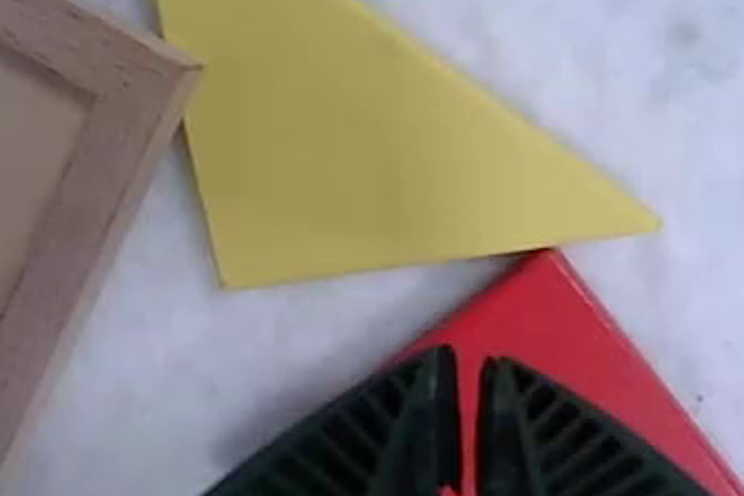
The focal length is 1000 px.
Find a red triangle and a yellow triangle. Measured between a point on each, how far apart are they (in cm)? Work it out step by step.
Red triangle: pixel (539, 319), depth ~ 15.6 cm
Yellow triangle: pixel (346, 153), depth ~ 15.2 cm
Gap in the image plane ~ 3.9 cm
Depth gap = 15.6 - 15.2 = 0.4 cm
Total distance = sqrt(gap in the image plane**2 + depth gap**2) = sqrt(3.9**2 + 0.4**2) = 3.9 cm
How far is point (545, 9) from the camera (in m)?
0.152
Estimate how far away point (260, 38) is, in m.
0.150
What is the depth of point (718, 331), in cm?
16.0
